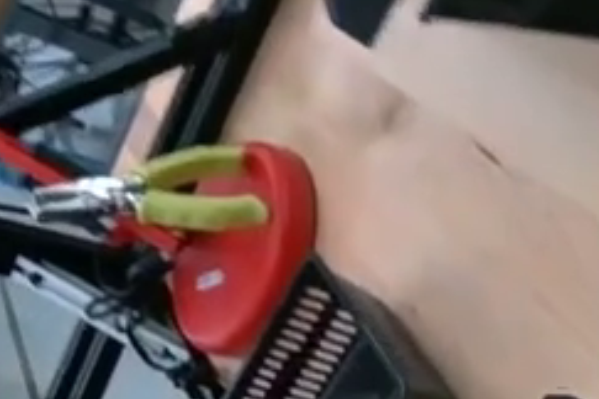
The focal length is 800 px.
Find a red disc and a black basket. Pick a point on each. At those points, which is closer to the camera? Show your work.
Red disc: pixel (237, 264), depth ~ 51.6 cm
Black basket: pixel (336, 348), depth ~ 43.5 cm
Depths: 43.5 < 51.6
Answer: black basket
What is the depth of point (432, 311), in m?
0.408
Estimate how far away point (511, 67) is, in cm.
40.1
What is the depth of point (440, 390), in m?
0.369
